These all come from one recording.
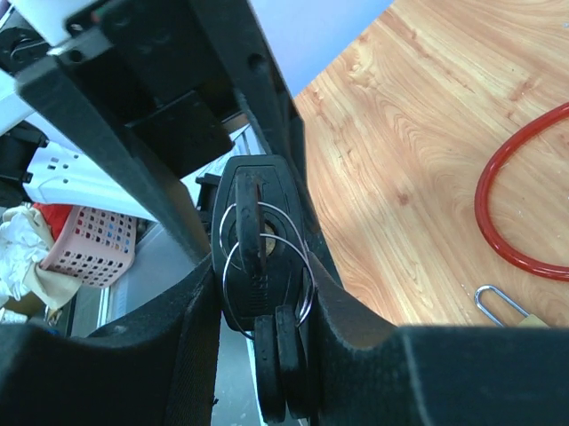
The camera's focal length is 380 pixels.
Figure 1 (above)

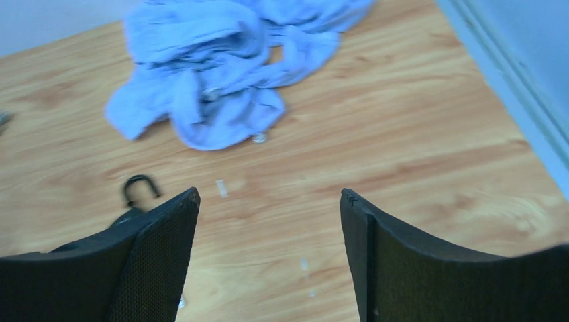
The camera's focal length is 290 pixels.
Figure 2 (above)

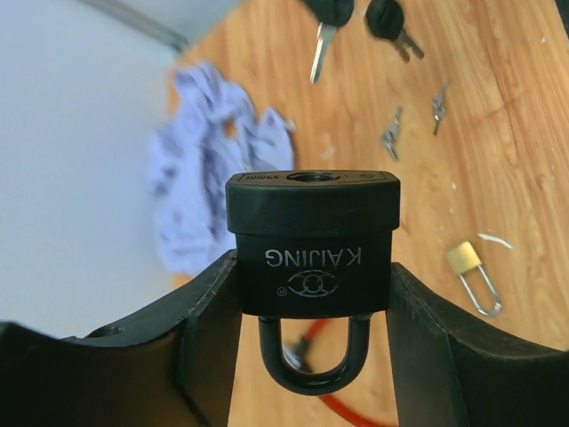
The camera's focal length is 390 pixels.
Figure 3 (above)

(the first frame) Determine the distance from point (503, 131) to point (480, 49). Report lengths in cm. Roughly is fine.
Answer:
As the crow flies, point (503, 131) to point (480, 49) is 13 cm.
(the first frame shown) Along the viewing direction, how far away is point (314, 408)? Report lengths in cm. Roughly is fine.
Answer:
Seen from the camera, point (314, 408) lies at a depth of 10 cm.
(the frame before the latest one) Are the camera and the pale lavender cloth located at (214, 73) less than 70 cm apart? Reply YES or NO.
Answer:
YES
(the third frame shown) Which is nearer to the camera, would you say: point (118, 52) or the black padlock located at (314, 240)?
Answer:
Comparing point (118, 52) and the black padlock located at (314, 240), the smaller distance from the camera belongs to the black padlock located at (314, 240).
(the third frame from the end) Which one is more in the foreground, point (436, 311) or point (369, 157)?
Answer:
Weighing point (436, 311) against point (369, 157) for camera distance, the nearer is point (436, 311).
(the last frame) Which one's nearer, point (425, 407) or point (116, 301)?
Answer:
Comparing point (425, 407) and point (116, 301), the smaller distance from the camera belongs to point (425, 407).
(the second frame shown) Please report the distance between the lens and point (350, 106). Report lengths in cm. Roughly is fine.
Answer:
Relative to the camera, point (350, 106) sits at a depth of 40 cm.
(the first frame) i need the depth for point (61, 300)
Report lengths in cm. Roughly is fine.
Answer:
Measured from the camera, point (61, 300) is 79 cm away.
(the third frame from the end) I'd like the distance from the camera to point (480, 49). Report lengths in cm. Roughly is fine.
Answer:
The scene depth at point (480, 49) is 47 cm.
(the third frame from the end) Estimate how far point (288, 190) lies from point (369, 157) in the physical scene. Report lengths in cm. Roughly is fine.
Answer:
Measured point to point, point (369, 157) and point (288, 190) are 42 cm apart.
